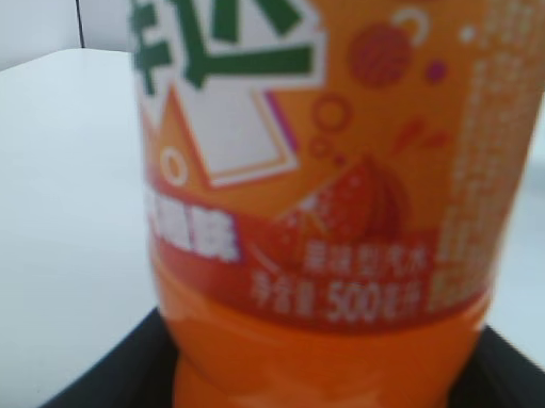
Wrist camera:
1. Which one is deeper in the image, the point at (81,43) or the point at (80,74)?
The point at (81,43).
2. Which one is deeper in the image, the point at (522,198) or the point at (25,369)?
The point at (522,198).
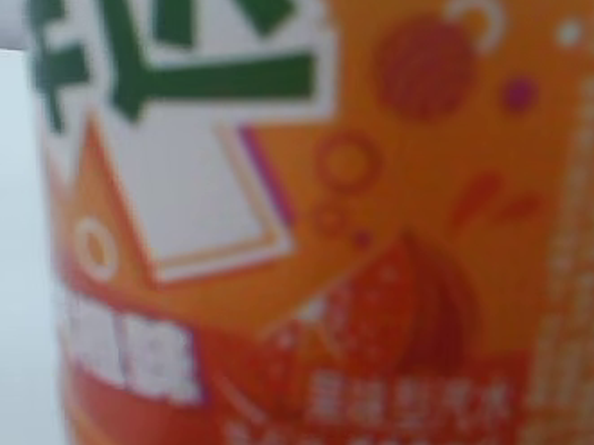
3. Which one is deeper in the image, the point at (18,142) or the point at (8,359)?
The point at (18,142).
